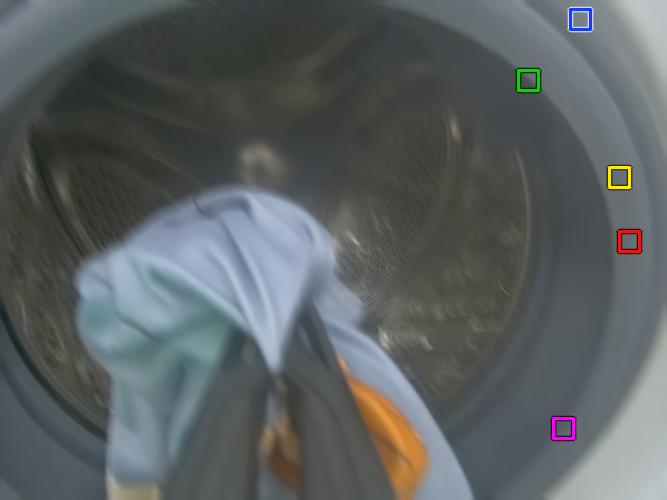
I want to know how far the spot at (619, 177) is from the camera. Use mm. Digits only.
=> 185
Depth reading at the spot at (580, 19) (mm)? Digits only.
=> 153
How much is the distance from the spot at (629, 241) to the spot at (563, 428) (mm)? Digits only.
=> 99
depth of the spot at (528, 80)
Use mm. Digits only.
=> 160
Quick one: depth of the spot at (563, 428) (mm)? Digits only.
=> 238
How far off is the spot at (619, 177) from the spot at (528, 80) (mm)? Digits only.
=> 59
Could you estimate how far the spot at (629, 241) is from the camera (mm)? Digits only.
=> 204
